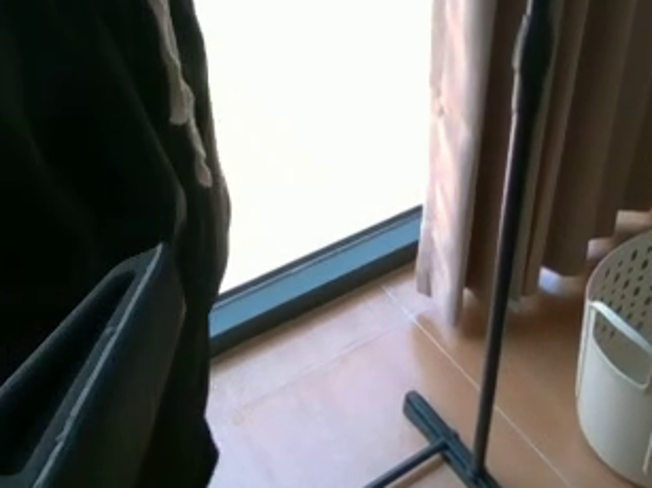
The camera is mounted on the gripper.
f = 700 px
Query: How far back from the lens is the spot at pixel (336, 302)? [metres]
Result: That's 1.58 metres.
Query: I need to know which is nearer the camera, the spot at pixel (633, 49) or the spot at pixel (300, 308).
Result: The spot at pixel (633, 49) sits closer.
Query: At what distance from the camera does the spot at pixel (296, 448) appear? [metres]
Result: That's 1.29 metres.
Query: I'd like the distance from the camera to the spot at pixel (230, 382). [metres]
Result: Approximately 1.43 metres.
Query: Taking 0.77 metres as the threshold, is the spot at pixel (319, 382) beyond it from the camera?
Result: Yes.
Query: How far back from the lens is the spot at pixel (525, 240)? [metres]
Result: Depth: 1.37 metres.
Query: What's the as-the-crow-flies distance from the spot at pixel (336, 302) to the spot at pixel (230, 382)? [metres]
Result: I'd say 0.31 metres.
